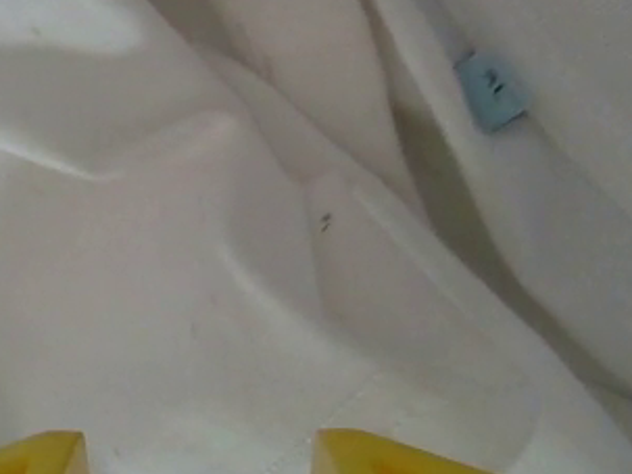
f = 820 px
**What's the depth of the surface at <422, 155> in this frame? Reply in plain English.**
It's 15.8 centimetres away.

**Could you work out the distance between the surface at <107, 264> and the surface at <26, 253>? Reply in plain English.**
The distance is about 1.8 centimetres.

**What distance separates the surface at <155, 176> from the camera? Reply in plain English.**
14.7 centimetres.

**Distance between the surface at <422, 155> and the surface at <195, 13> please
Reply in plain English.**
I get 5.3 centimetres.

**Estimate, in the real 3D scene, the distance from the surface at <449, 191> to the surface at <409, 255>. Reply in plain English.**
Approximately 1.4 centimetres.

